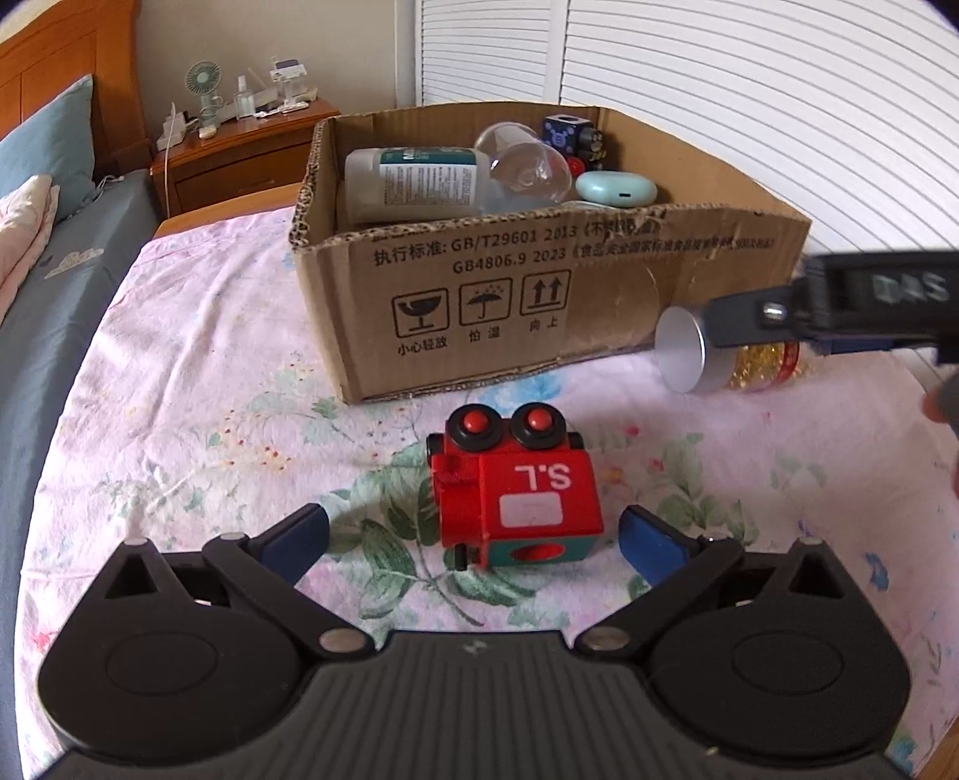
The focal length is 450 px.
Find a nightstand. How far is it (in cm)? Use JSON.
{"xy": [239, 143], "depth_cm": 78.9}
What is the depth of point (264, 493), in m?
0.158
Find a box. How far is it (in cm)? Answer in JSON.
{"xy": [539, 299], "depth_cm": 17.0}
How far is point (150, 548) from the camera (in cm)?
7.4
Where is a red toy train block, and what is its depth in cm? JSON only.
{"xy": [515, 486], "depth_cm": 13.2}
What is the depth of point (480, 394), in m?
0.192
